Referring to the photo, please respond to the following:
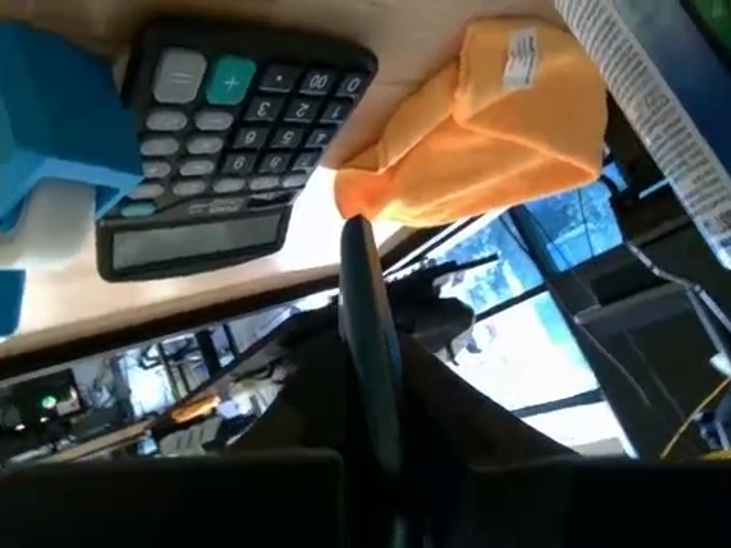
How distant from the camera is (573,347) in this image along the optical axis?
3.897 m

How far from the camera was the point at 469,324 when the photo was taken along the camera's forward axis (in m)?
1.553

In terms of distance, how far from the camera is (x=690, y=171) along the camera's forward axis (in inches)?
6.47

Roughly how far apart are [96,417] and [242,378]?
2135mm

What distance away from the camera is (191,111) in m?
0.201

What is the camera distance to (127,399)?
3351 millimetres

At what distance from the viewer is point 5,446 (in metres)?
2.709

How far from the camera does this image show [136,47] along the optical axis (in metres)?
0.169

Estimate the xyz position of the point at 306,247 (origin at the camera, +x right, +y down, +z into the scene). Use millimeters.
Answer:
(-62, -28, 512)

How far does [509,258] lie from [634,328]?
3.494 feet

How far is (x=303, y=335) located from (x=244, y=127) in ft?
3.350

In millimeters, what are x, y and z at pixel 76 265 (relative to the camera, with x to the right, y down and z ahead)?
(-198, -6, 324)

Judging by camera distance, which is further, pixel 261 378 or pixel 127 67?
pixel 261 378

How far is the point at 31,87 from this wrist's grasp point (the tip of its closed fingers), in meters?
0.135

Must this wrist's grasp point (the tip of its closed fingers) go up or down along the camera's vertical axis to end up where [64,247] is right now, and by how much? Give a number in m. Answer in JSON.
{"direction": "up", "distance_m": 0.028}

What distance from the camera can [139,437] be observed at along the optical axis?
295.1 cm

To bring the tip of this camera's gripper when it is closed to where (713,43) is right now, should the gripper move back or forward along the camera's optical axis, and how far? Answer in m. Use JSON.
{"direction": "forward", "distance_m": 0.035}

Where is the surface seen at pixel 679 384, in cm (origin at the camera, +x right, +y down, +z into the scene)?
(197.9, 69.8, 324.9)

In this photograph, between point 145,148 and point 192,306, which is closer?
point 145,148

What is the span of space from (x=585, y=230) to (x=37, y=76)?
3.789 meters

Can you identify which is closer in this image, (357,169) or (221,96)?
(221,96)

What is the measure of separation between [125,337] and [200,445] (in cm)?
184.0

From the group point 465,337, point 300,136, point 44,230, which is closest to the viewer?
point 44,230

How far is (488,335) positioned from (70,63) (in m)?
4.554

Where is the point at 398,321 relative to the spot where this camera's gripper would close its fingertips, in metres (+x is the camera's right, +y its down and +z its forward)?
(0.075, 0.099, 1.116)

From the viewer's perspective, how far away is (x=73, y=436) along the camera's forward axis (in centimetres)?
294.6

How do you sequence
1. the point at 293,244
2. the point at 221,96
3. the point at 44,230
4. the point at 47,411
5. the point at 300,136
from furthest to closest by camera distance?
1. the point at 47,411
2. the point at 293,244
3. the point at 300,136
4. the point at 221,96
5. the point at 44,230
